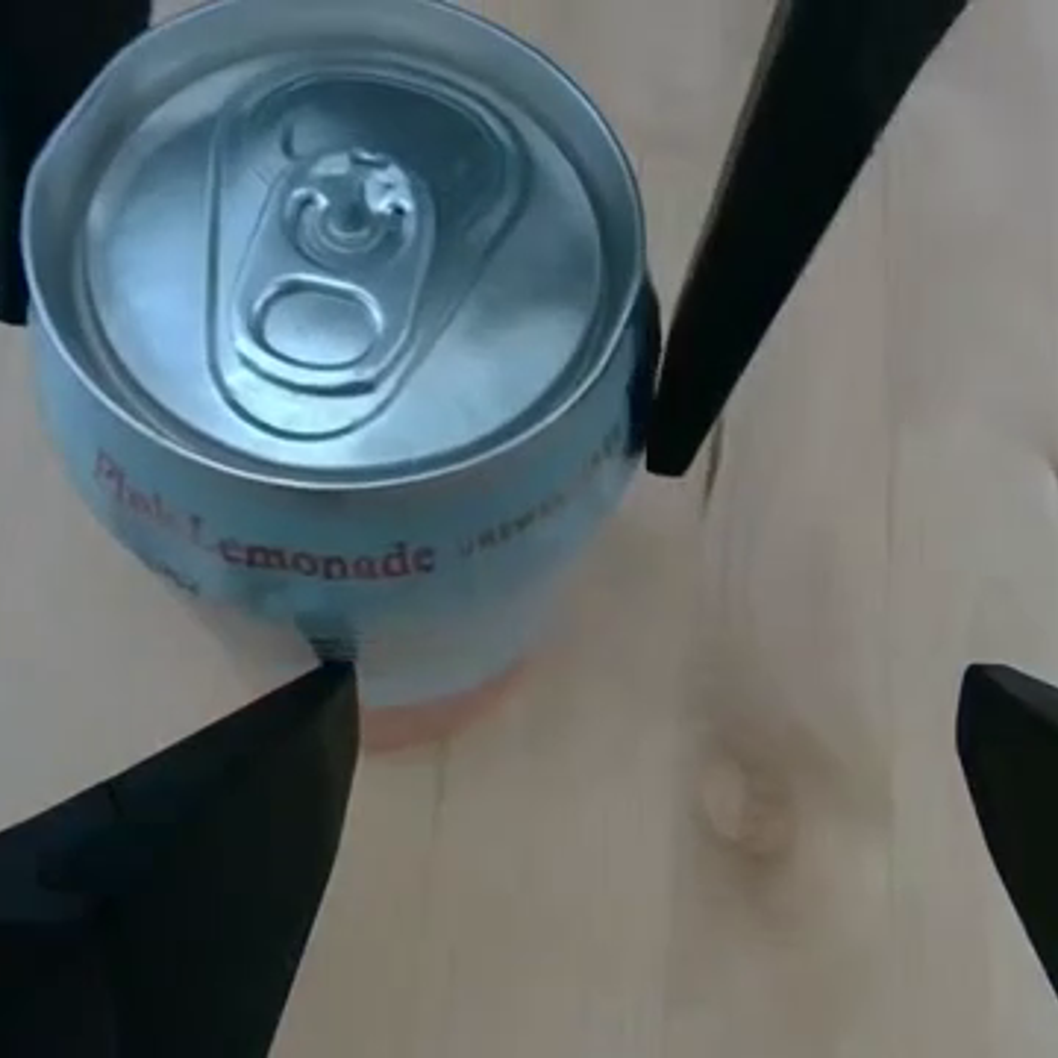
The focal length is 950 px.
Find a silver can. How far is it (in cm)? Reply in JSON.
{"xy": [348, 312], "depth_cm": 8.5}
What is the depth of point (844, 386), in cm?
23.2
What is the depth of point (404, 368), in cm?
8.4
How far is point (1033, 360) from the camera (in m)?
0.243
